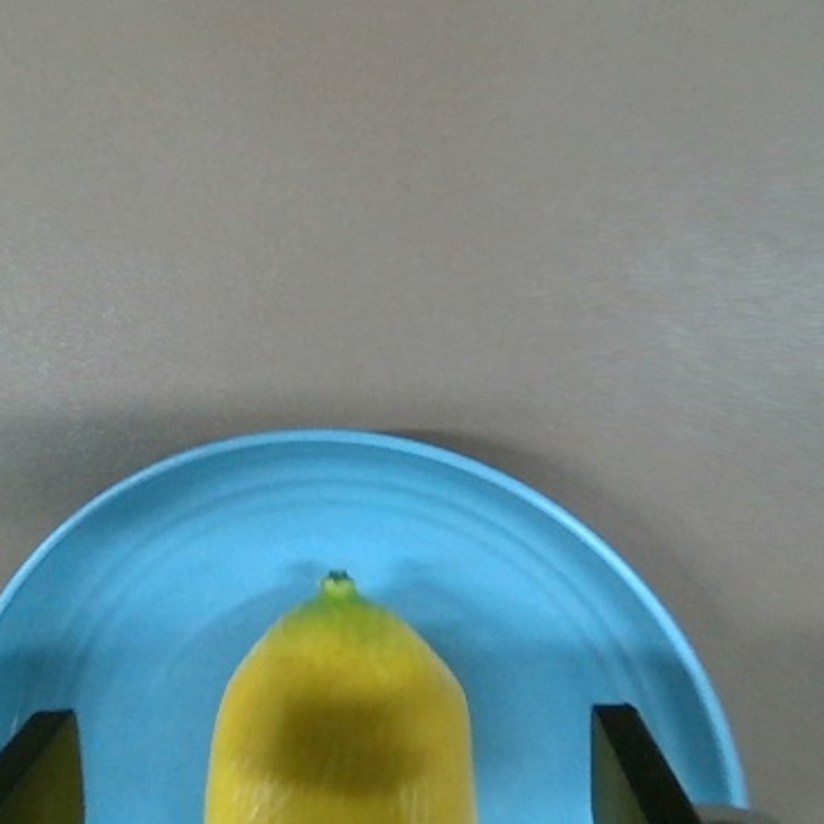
Give the along-axis distance from the fingertip plane to the blue plate at <133, 612>. Give it in centimeters. Leave out the unit. -> 5.6
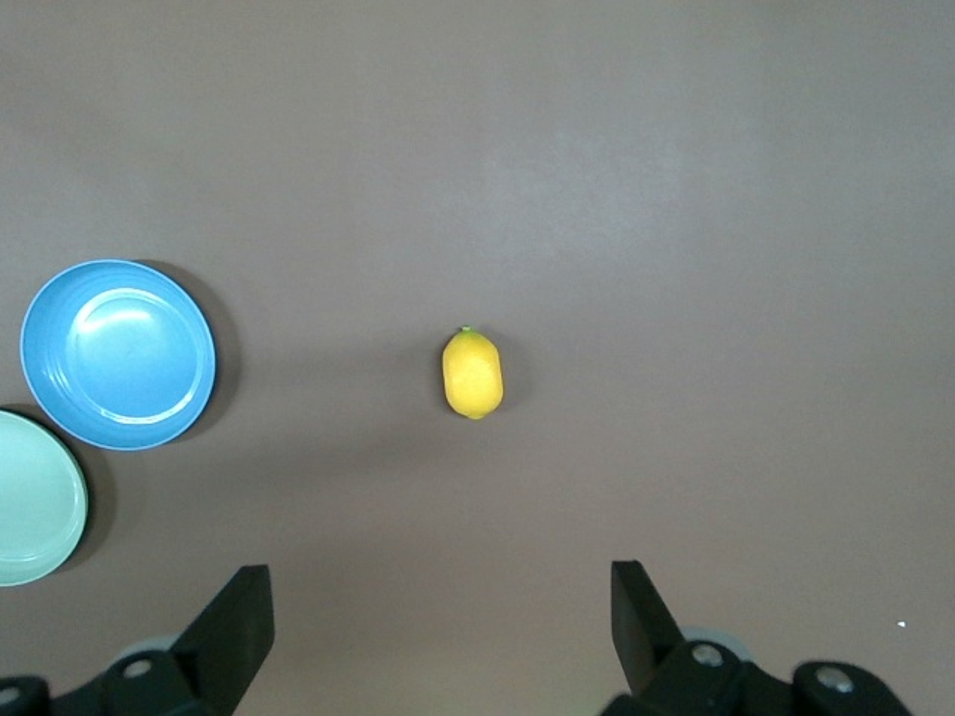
Give the along-axis distance from the fingertip plane to the lemon at <469, 361>. Give it in centimeters. Leave out the unit. -> 38.7
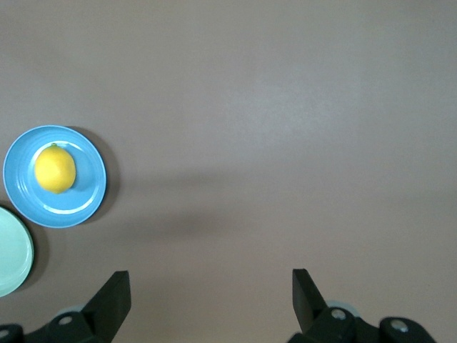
Give the along-axis distance from the fingertip plane to the lemon at <54, 164>. Give it in centimeters. Leave out the unit. -> 32.8
